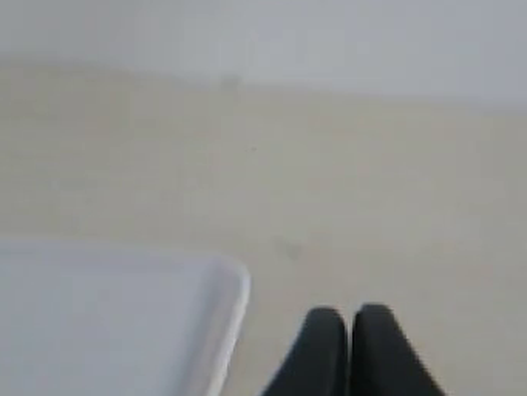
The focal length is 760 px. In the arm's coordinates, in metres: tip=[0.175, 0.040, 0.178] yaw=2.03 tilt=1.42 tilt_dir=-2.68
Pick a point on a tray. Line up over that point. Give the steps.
Tray: pixel (221, 300)
Where the gripper would land: below the picture
Error right in the picture: about -0.075 m
Error up in the picture: about 0.261 m
Picture right, in the arm's axes = (cos(yaw), sin(yaw)) = (cos(2.03), sin(2.03)) = (-0.443, 0.896)
Picture up, in the arm's axes = (-sin(yaw), cos(yaw)) = (-0.896, -0.443)
Move = error right * picture right + error up * picture up = -0.075 * (-0.443, 0.896) + 0.261 * (-0.896, -0.443) = (-0.201, -0.183) m
Target = tip + move = (0.175, 0.040) + (-0.201, -0.183) = (-0.026, -0.143) m
Distance to move = sqrt((-0.201)^2 + (-0.183)^2) = 0.272 m
Lined up before the move (within 0.02 m)? 0.272 >= 0.02, so no
